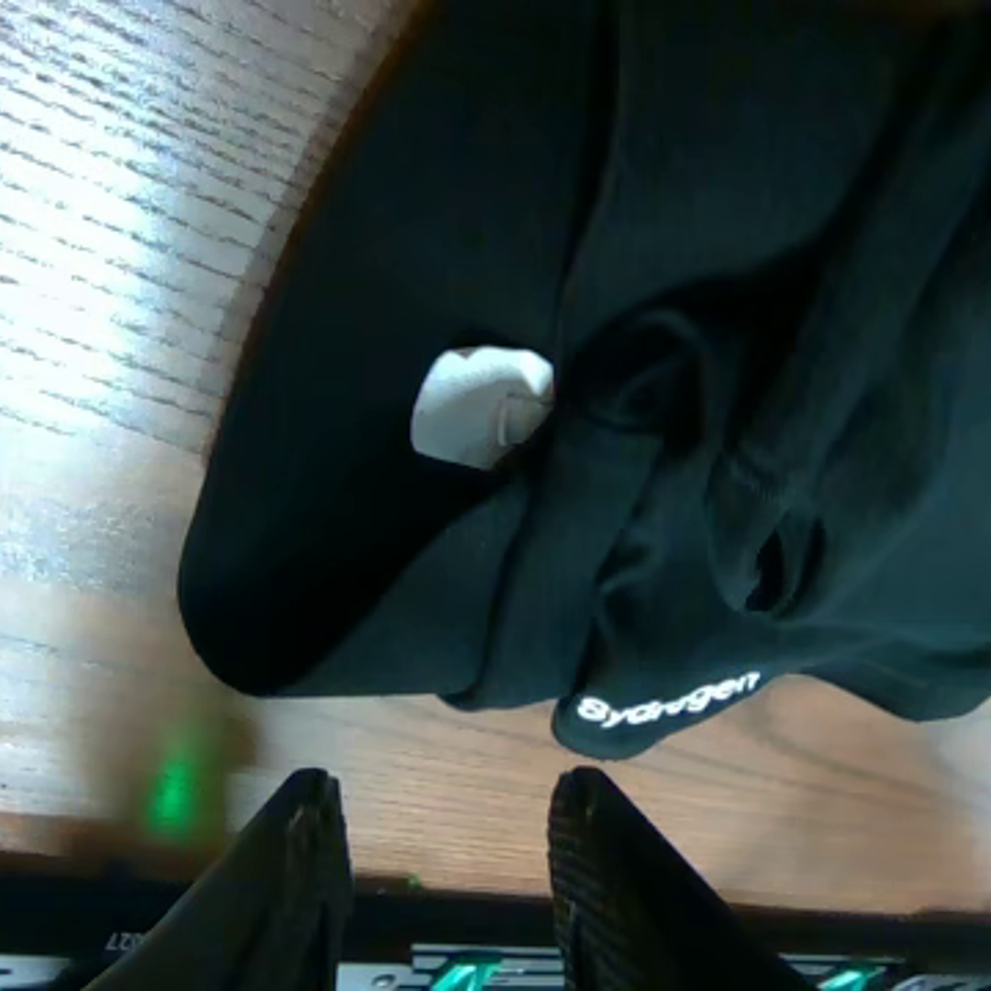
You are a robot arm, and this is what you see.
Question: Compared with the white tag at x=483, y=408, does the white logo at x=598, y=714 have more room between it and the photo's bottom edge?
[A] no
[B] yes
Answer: [A]

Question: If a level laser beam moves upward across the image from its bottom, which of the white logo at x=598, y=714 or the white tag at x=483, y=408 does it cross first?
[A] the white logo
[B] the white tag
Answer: [A]

